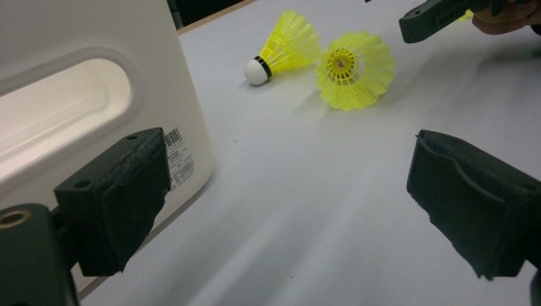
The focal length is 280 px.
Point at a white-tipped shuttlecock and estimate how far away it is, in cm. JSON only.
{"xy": [285, 49], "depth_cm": 29.2}
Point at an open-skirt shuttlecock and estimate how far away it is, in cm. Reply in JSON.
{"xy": [355, 70], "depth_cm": 24.2}
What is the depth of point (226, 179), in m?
0.206
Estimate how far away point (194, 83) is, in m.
0.332
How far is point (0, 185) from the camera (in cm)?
10.3
